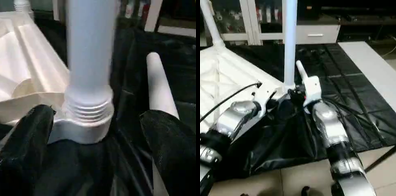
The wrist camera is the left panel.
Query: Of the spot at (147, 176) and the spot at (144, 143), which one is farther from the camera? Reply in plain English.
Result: As for the spot at (144, 143) and the spot at (147, 176), the farther away is the spot at (144, 143).
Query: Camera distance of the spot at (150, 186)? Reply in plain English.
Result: From the viewpoint of this photo, the spot at (150, 186) is 7.1 inches away.
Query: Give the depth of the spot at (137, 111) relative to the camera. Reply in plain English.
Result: The range from the camera to the spot at (137, 111) is 10.7 inches.
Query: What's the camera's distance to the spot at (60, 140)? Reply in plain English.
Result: From the viewpoint of this photo, the spot at (60, 140) is 8.7 inches away.
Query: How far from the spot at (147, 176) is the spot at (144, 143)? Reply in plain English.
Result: The vector from the spot at (144, 143) to the spot at (147, 176) has a length of 1.8 inches.
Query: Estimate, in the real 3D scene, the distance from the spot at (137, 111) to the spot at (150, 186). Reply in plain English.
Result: The Euclidean distance from the spot at (137, 111) to the spot at (150, 186) measures 4.7 inches.
